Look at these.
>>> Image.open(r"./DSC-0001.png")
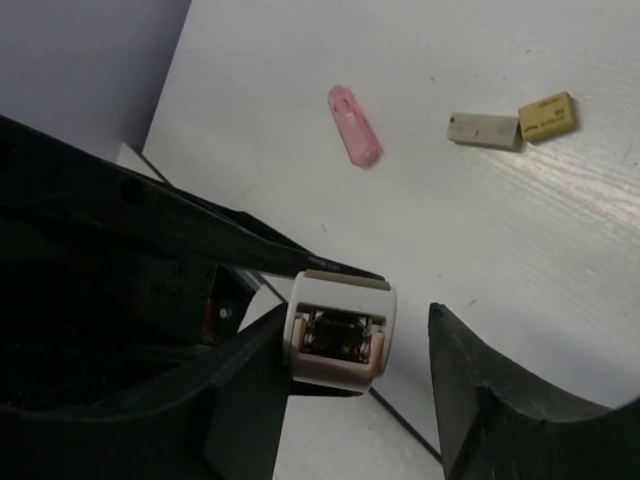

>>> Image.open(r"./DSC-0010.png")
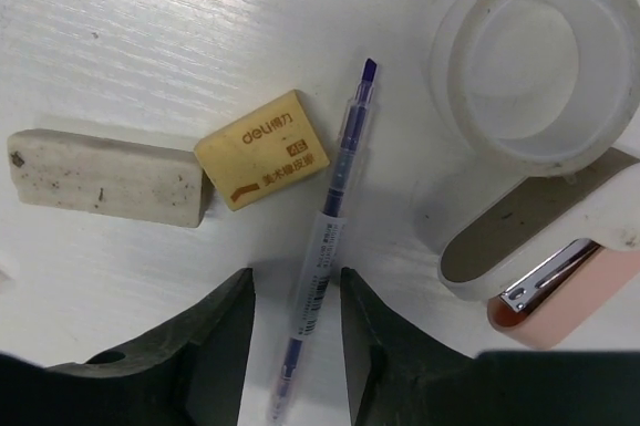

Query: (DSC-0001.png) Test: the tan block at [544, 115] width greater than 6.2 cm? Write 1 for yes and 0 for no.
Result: 0
